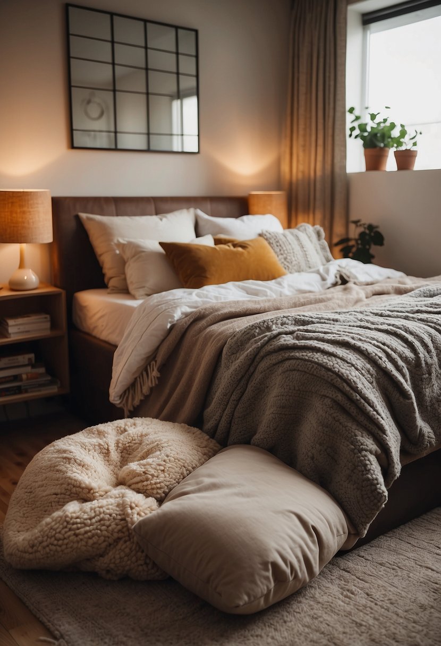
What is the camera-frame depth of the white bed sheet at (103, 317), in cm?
305.3
